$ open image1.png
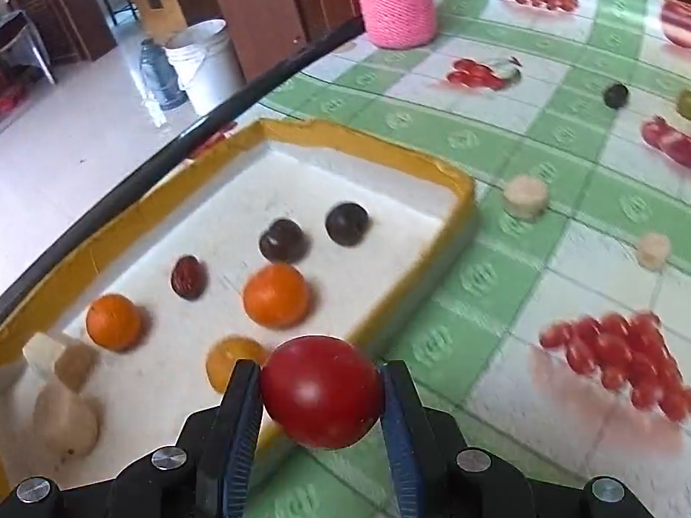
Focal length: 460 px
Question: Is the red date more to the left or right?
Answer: left

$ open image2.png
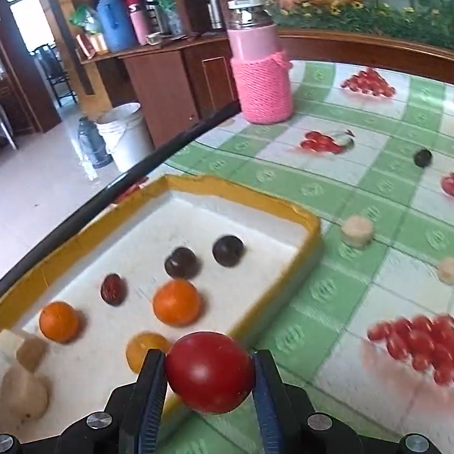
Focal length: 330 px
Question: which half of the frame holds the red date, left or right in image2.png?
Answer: left

